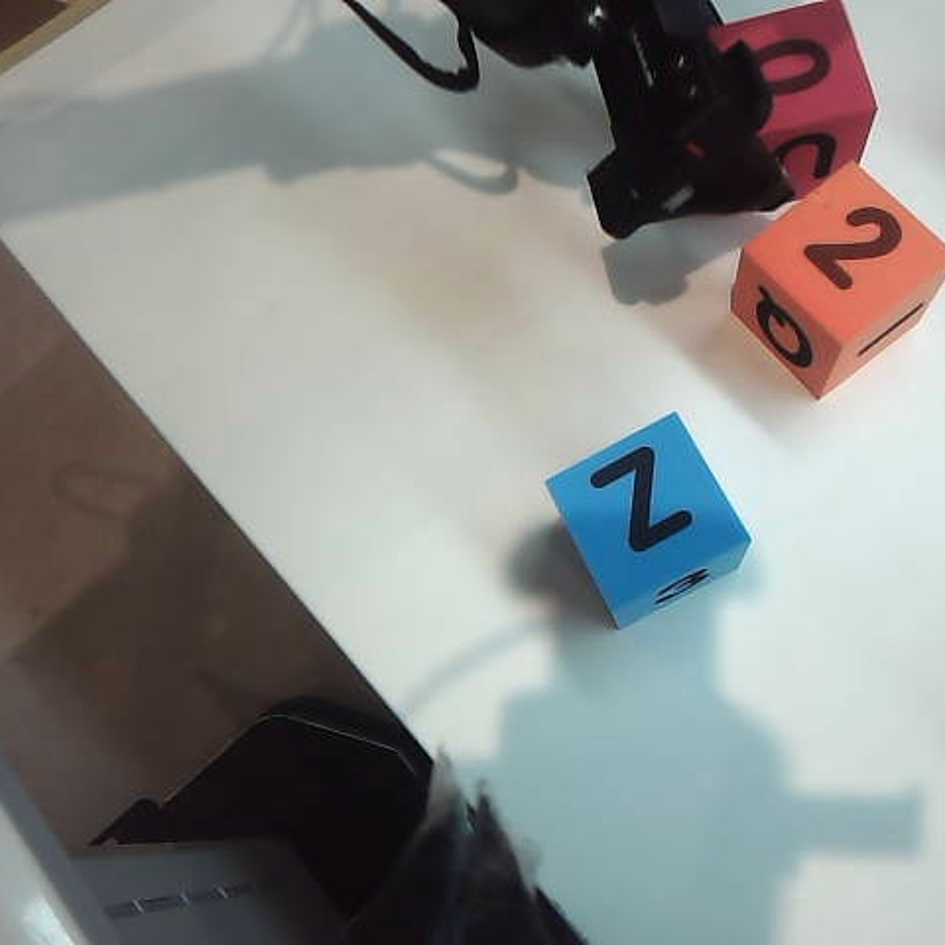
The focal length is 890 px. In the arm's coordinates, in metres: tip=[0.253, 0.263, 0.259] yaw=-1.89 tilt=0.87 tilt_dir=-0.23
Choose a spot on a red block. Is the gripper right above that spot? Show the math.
Red block: pixel (818, 132)
Going straight down, the gripper lands at: (602, 782)
Error right in the image ≈ 0.080 m
Error up in the image ≈ 0.224 m
Image right, in the arm's axes = (cos(yaw), sin(yaw)) = (cos(-1.89), sin(-1.89)) = (-0.314, -0.949)
Image up, in the arm's axes = (-sin(yaw), cos(yaw)) = (0.949, -0.314)
Move = error right · image right + error up · image up = 0.080 · (-0.314, -0.949) + 0.224 · (0.949, -0.314) = (0.187, -0.146) m
New position = tip + move = (0.253, 0.263) + (0.187, -0.146) = (0.440, 0.117) m
Distance to move = √(0.187² + (-0.146)²) = 0.237 m
Lined up (within 0.02 m)? 0.237 ≥ 0.02, so no
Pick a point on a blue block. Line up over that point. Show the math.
Blue block: pixel (654, 526)
Going straight down, the gripper lands at: (602, 782)
Error right in the image ≈ 0.019 m
Error up in the image ≈ 0.079 m
Image right, in the arm's axes = (cos(yaw), sin(yaw)) = (cos(-1.89), sin(-1.89)) = (-0.314, -0.949)
Image up, in the arm's axes = (-sin(yaw), cos(yaw)) = (0.949, -0.314)
Move = error right · image right + error up · image up = 0.019 · (-0.314, -0.949) + 0.079 · (0.949, -0.314) = (0.069, -0.043) m
New position = tip + move = (0.253, 0.263) + (0.069, -0.043) = (0.322, 0.220) m
Distance to move = √(0.069² + (-0.043)²) = 0.081 m
Already lined up (within 0.02 m)? 0.081 ≥ 0.02, so no
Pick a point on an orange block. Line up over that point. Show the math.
Orange block: pixel (847, 270)
Going straight down, the gripper lands at: (602, 782)
Error right in the image ≈ 0.085 m
Error up in the image ≈ 0.166 m
Image right, in the arm's axes = (cos(yaw), sin(yaw)) = (cos(-1.89), sin(-1.89)) = (-0.314, -0.949)
Image up, in the arm's axes = (-sin(yaw), cos(yaw)) = (0.949, -0.314)
Move = error right · image right + error up · image up = 0.085 · (-0.314, -0.949) + 0.166 · (0.949, -0.314) = (0.131, -0.133) m
New position = tip + move = (0.253, 0.263) + (0.131, -0.133) = (0.384, 0.130) m
Distance to move = √(0.131² + (-0.133)²) = 0.187 m
Already lined up (within 0.02 m)? 0.187 ≥ 0.02, so no
